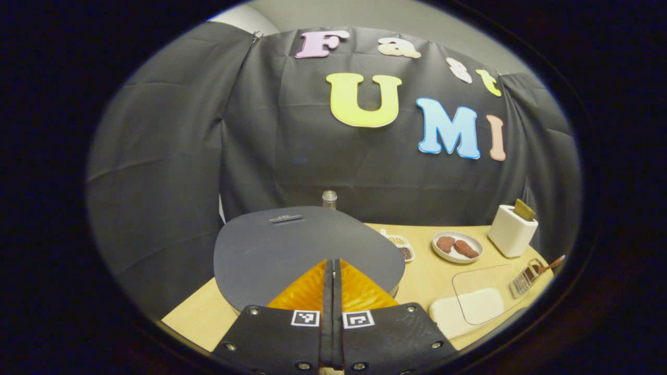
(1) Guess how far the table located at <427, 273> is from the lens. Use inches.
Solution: 14.9 inches.
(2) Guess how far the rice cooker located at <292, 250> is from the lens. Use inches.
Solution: 7.7 inches.
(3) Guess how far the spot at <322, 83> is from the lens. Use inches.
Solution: 25.6 inches.
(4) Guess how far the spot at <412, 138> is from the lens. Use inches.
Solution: 25.0 inches.
